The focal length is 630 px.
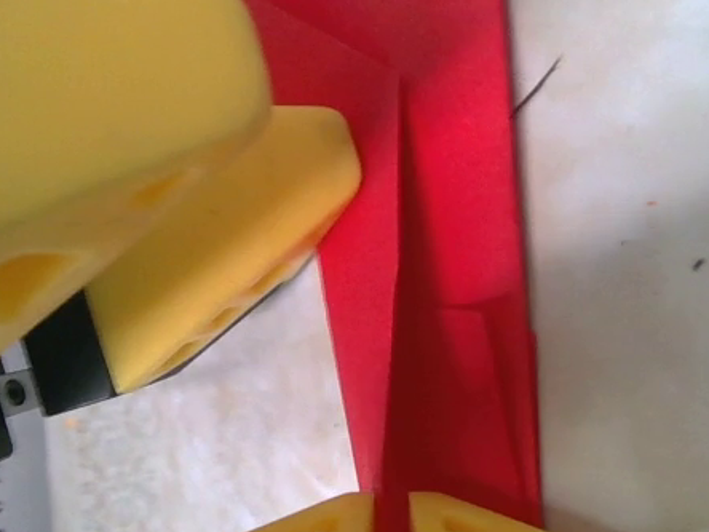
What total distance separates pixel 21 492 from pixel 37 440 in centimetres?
4.6

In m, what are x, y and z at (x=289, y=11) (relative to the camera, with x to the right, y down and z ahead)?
(-0.013, -0.051, 0.127)

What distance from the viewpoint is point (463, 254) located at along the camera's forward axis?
92mm

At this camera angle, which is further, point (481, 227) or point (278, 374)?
point (278, 374)

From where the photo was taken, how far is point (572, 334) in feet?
0.260

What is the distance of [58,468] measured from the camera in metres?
0.478

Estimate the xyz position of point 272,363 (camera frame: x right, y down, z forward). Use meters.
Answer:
(-0.020, 0.024, 0.154)

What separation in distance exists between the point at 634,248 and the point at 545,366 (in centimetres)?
2.1

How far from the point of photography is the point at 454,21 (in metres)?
0.092

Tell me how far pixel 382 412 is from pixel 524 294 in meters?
0.036

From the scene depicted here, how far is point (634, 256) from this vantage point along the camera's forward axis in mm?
71

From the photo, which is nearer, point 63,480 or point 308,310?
point 308,310

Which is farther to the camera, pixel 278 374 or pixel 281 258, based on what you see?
pixel 278 374

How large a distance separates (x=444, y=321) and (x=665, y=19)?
0.161 ft

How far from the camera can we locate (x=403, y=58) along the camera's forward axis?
0.101 meters

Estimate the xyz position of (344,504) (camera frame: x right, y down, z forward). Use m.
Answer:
(-0.001, 0.032, 0.083)

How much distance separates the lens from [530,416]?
0.083m

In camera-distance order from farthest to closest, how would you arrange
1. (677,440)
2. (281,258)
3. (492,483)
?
(281,258) > (492,483) > (677,440)

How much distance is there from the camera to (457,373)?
0.304 ft

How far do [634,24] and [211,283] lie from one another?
0.074 metres

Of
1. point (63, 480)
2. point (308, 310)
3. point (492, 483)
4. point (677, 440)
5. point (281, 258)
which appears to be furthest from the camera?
point (63, 480)

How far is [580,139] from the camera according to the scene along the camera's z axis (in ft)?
0.255

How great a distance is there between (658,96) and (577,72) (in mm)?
12
